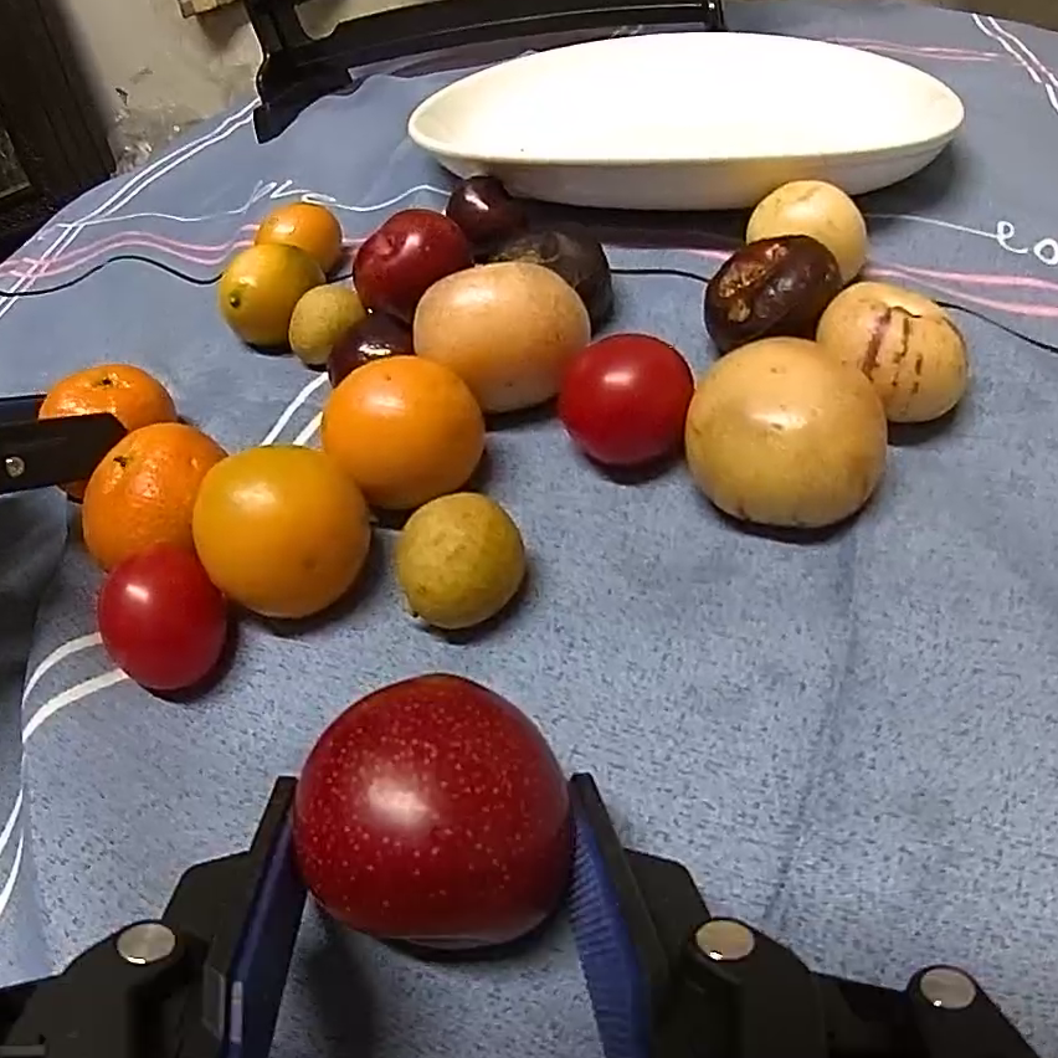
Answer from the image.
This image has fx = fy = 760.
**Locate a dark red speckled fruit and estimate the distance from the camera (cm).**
(432, 843), 9 centimeters

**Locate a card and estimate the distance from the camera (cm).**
I can't tell, because I don't see any card.

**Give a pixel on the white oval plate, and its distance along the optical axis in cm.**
(684, 117), 31 centimeters

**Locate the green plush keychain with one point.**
I'd need a view that shows the green plush keychain, and this one doesn't.

